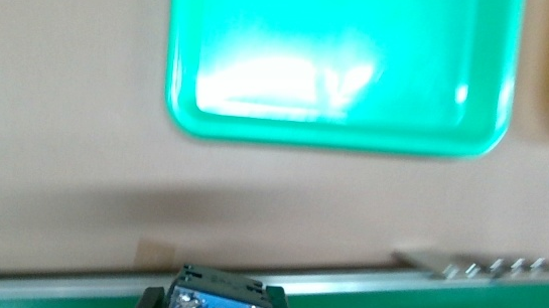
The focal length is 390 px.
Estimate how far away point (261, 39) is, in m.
0.297
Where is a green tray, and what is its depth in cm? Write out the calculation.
Pixel: (344, 36)
Opposite edges: (172, 20), (517, 42)
Span in pixels = √((517 - 172)² + (42 - 20)²) = 346 px
Real span ≈ 25.2 cm
Depth = focal length × real span / span in pixels = 390 × 25.2 / 346 = 28.4 cm
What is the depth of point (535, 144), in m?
0.317
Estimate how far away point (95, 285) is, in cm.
24.2
